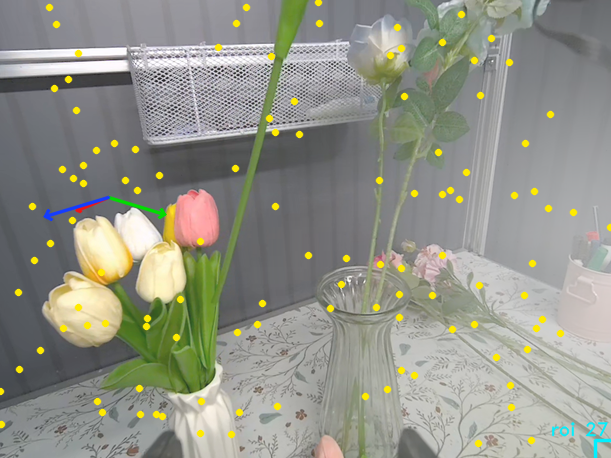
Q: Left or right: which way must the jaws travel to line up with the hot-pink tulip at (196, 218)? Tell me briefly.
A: The hot-pink tulip at (196, 218)? left.
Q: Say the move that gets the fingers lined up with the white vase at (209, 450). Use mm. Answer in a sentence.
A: Move 69 millimetres to the left and 215 millimetres down to align with the white vase at (209, 450).
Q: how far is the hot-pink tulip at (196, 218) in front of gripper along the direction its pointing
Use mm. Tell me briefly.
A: The hot-pink tulip at (196, 218): 190 millimetres.
